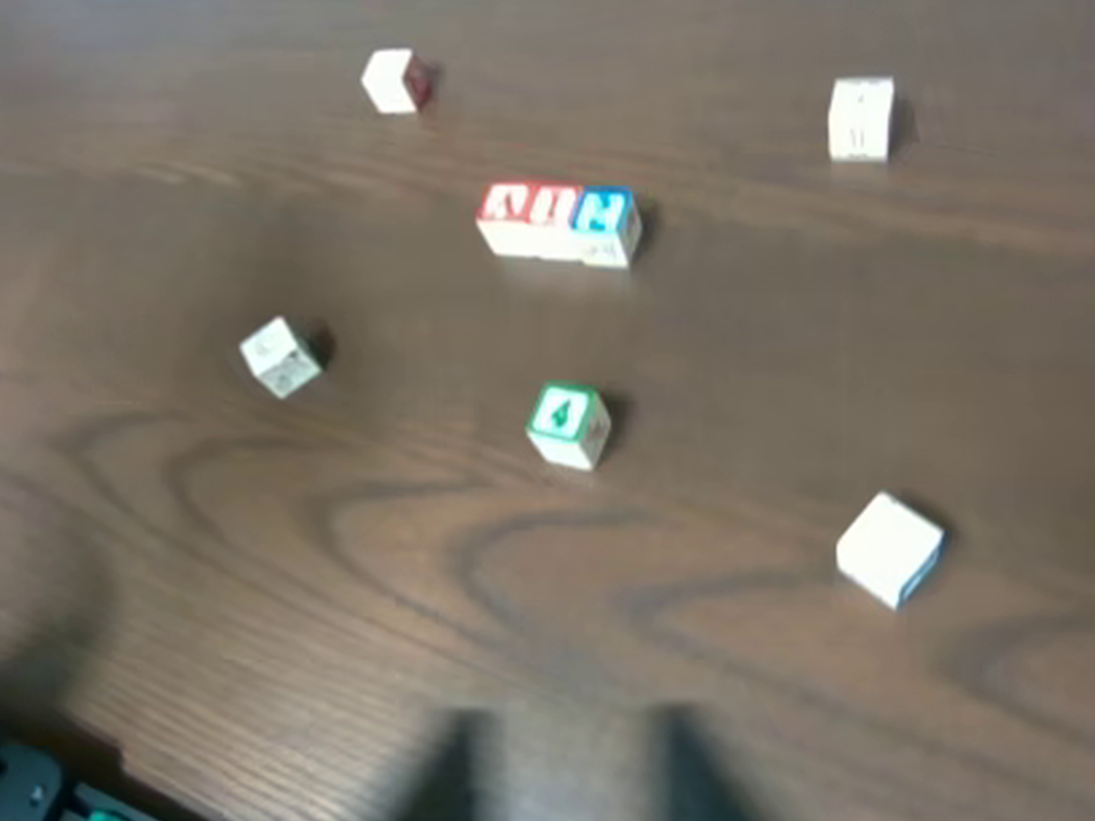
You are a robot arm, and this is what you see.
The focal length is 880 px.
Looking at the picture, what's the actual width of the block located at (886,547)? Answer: 1.3 inches
